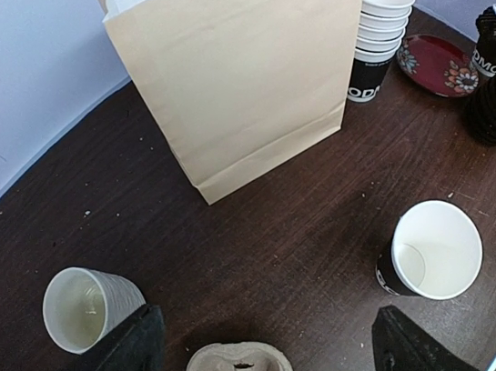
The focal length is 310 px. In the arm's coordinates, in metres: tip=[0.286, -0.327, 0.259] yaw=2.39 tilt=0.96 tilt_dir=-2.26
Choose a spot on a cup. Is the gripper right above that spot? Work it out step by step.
Cup: pixel (430, 259)
Where the gripper would land: (288, 328)
Error right in the image ≈ 0.166 m
Error up in the image ≈ 0.064 m
Image right, in the arm's axes = (cos(yaw), sin(yaw)) = (cos(2.39), sin(2.39)) = (-0.731, 0.683)
Image up, in the arm's axes = (-sin(yaw), cos(yaw)) = (-0.683, -0.731)
Move = error right × image right + error up × image up = 0.166 × (-0.731, 0.683) + 0.064 × (-0.683, -0.731) = (-0.165, 0.067) m
Target = tip + move = (0.286, -0.327) + (-0.165, 0.067) = (0.121, -0.260) m
Length of the move = √((-0.165)² + 0.067²) = 0.178 m
Lined up (within 0.02 m)? 0.178 ≥ 0.02, so no
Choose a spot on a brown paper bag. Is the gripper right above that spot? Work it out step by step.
Brown paper bag: pixel (236, 56)
Where the gripper would land: (288, 328)
Error right in the image ≈ -0.029 m
Error up in the image ≈ 0.182 m
Image right, in the arm's axes = (cos(yaw), sin(yaw)) = (cos(2.39), sin(2.39)) = (-0.731, 0.683)
Image up, in the arm's axes = (-sin(yaw), cos(yaw)) = (-0.683, -0.731)
Move = error right × image right + error up × image up = -0.029 × (-0.731, 0.683) + 0.182 × (-0.683, -0.731) = (-0.103, -0.153) m
Target = tip + move = (0.286, -0.327) + (-0.103, -0.153) = (0.183, -0.480) m
Length of the move = √((-0.103)² + (-0.153)²) = 0.184 m
Lined up (within 0.02 m)? 0.184 ≥ 0.02, so no
